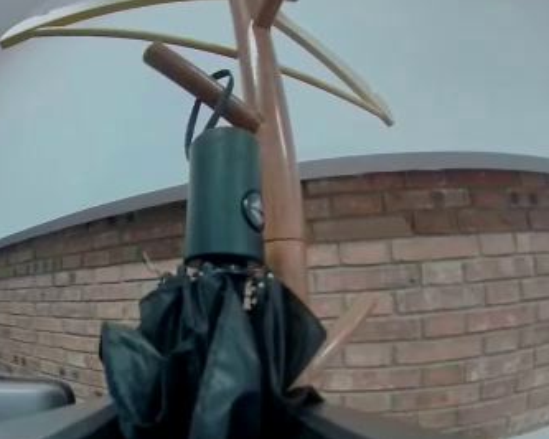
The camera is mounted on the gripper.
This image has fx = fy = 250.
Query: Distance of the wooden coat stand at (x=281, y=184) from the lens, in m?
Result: Looks like 0.17 m.
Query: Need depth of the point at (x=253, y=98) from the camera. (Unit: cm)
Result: Around 18 cm.
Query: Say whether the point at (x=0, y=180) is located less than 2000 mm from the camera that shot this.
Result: Yes.
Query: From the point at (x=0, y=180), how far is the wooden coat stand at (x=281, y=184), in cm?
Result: Roughly 119 cm in a straight line.
